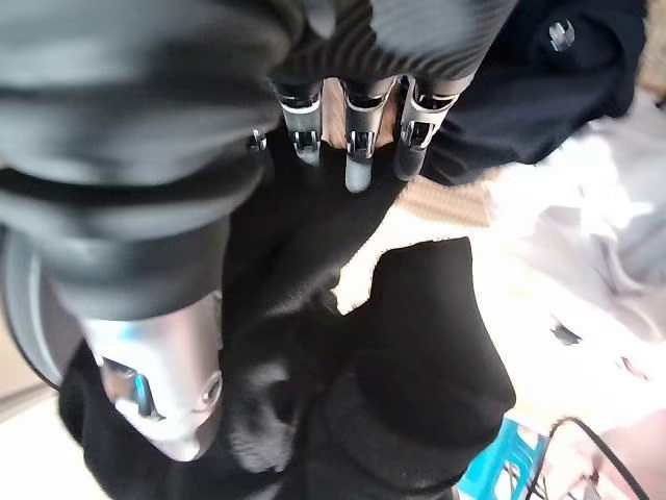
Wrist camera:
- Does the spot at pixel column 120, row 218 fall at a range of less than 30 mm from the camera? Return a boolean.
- false
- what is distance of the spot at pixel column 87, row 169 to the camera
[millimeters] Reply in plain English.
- That's 48 mm.
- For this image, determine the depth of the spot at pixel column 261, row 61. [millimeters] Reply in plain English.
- Roughly 51 mm.
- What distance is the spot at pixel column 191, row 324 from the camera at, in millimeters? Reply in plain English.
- About 72 mm.
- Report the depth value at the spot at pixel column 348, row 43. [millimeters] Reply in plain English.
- Around 69 mm.
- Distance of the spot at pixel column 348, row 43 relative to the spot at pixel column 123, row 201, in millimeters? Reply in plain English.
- Looks like 54 mm.
